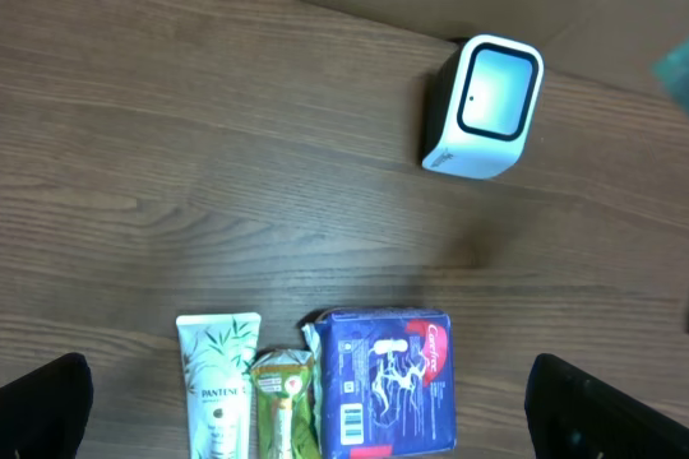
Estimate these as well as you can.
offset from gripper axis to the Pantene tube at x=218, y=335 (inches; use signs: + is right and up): [-3.0, -7.1]
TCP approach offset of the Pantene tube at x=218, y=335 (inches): 8.9
